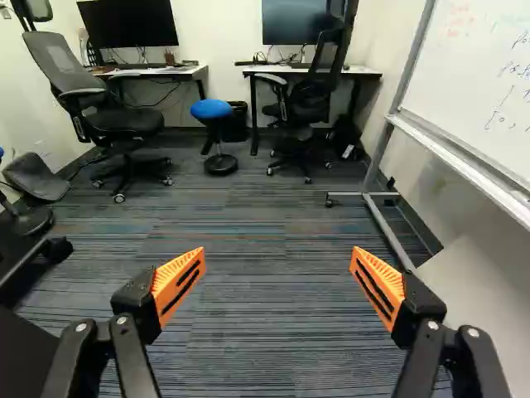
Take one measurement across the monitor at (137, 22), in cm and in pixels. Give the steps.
Real span ≈ 80.4 cm
Edge pixels: (85, 24), (173, 21)
Span in pixels = √((173 - 85)² + (24 - 21)²) = 88 px
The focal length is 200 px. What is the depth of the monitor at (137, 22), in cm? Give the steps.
Depth = focal length · real span / span in pixels = 200 · 80.4 / 88 = 182.7 cm
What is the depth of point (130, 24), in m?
1.73
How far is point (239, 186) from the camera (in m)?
1.75
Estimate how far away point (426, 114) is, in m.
0.89
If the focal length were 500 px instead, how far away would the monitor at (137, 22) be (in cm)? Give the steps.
Depth = focal length · real span / span in pixels = 500 · 80.4 / 88 = 456.8 cm
